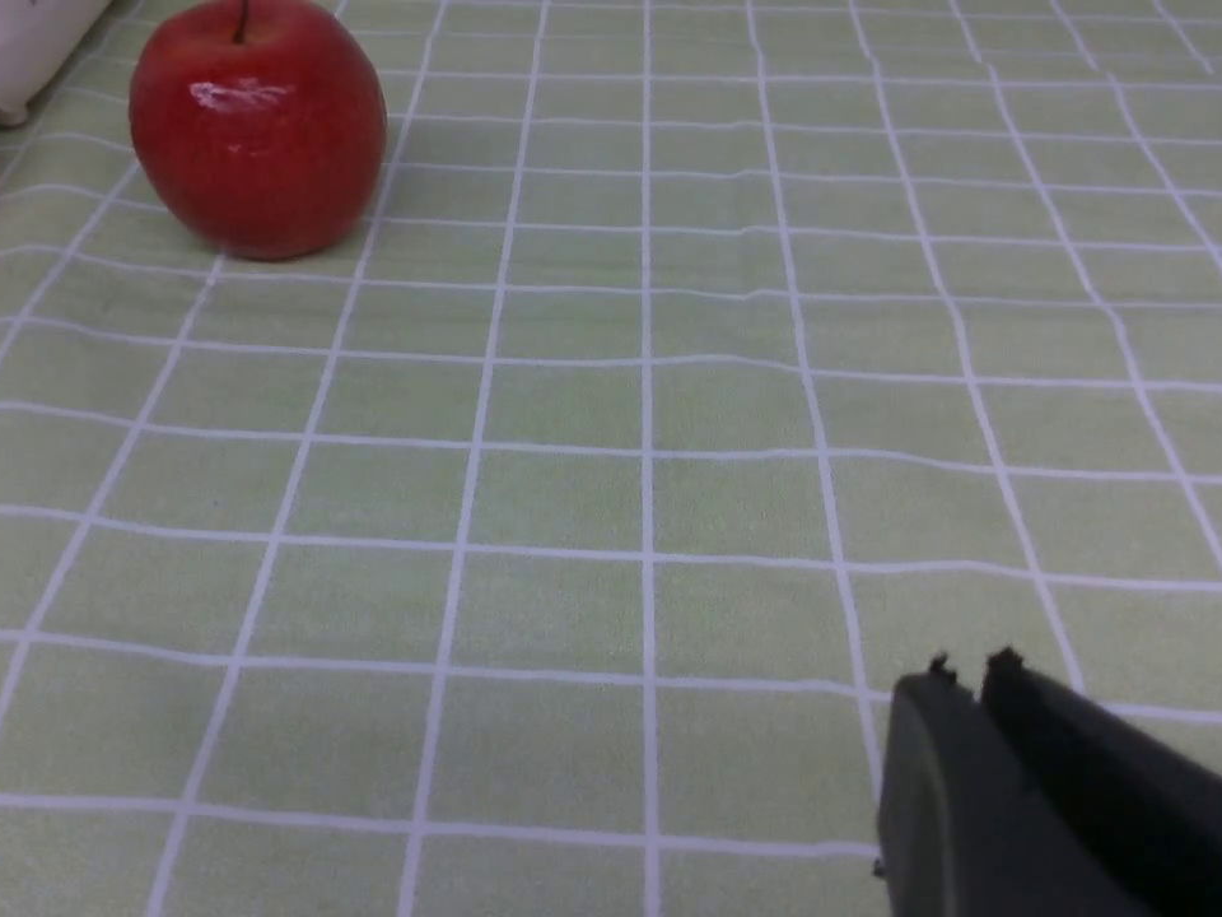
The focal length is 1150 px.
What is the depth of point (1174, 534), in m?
0.293
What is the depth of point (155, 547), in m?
0.293
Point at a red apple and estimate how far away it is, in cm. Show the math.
Position in the image: (257, 103)
Edge pixels: (130, 129), (386, 129)
Apparent size = 386 - 130 = 256 px
Real size ≈ 7.9 cm
Distance from the camera = focal length × real size / apparent size = 1150 × 7.9 / 256 = 35.5 cm
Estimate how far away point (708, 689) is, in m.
0.260
